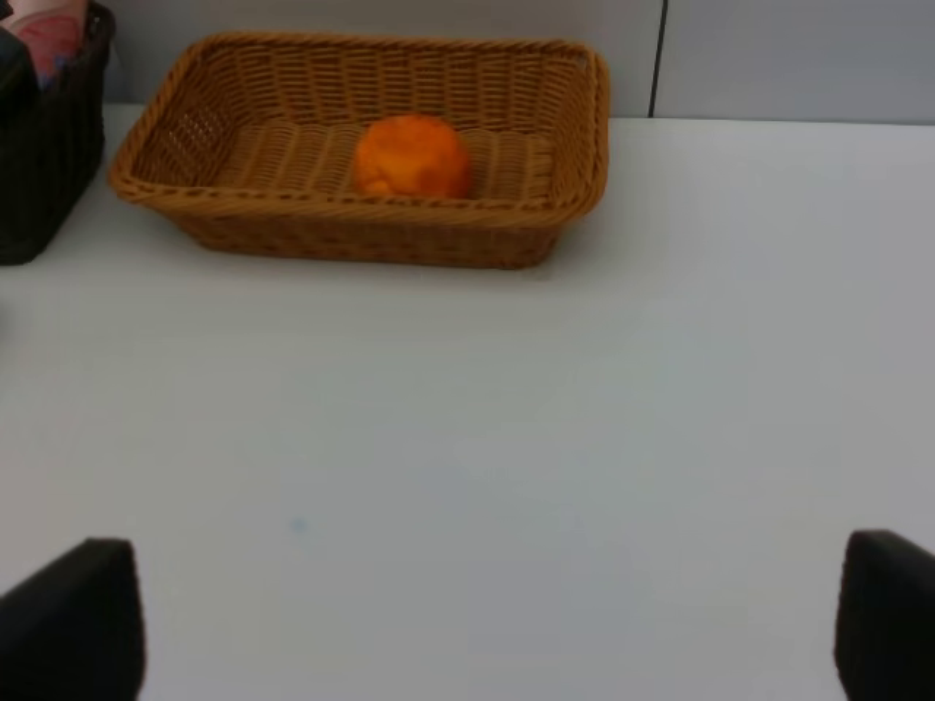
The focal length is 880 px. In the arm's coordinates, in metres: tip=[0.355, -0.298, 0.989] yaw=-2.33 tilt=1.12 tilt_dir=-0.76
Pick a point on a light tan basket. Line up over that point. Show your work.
Light tan basket: at (351, 234)
Where the gripper would land: below the picture
Error right in the picture ≈ -0.073 m
Error up in the picture ≈ 0.357 m
Picture right, in the arm's axes = (cos(yaw), sin(yaw)) = (cos(-2.33), sin(-2.33)) = (-0.688, -0.725)
Picture up, in the arm's axes = (-sin(yaw), cos(yaw)) = (0.725, -0.688)
Move = error right × picture right + error up × picture up = -0.073 × (-0.688, -0.725) + 0.357 × (0.725, -0.688) = (0.309, -0.193) m
New position = tip + move = (0.355, -0.298) + (0.309, -0.193) = (0.664, -0.491) m
Length of the move = √(0.309² + (-0.193)²) = 0.364 m
Lined up before moving (within 0.02 m)? 0.364 ≥ 0.02, so no
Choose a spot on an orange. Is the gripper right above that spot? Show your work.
Orange: at (414, 156)
Where the gripper would land: below the picture
Error right in the picture ≈ -0.033 m
Error up in the picture ≈ 0.388 m
Picture right, in the arm's axes = (cos(yaw), sin(yaw)) = (cos(-2.33), sin(-2.33)) = (-0.688, -0.725)
Picture up, in the arm's axes = (-sin(yaw), cos(yaw)) = (0.725, -0.688)
Move = error right × picture right + error up × picture up = -0.033 × (-0.688, -0.725) + 0.388 × (0.725, -0.688) = (0.304, -0.243) m
New position = tip + move = (0.355, -0.298) + (0.304, -0.243) = (0.659, -0.541) m
Length of the move = √(0.304² + (-0.243)²) = 0.389 m
Lined up (within 0.02 m)? 0.389 ≥ 0.02, so no
